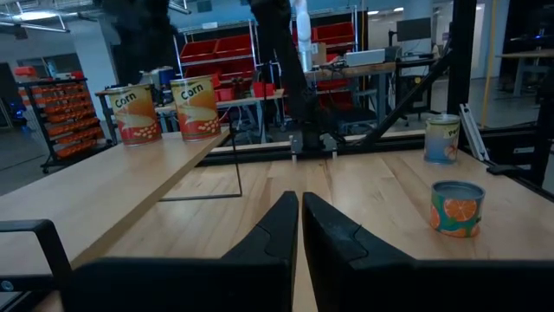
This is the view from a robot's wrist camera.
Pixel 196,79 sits 44.0 centimetres from the camera.
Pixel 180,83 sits 43.6 centimetres from the camera.
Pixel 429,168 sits 61.6 centimetres from the camera.
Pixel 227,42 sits 390.8 centimetres from the camera.
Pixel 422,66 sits 475.1 centimetres from the camera.
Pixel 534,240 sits 36.4 centimetres from the camera.
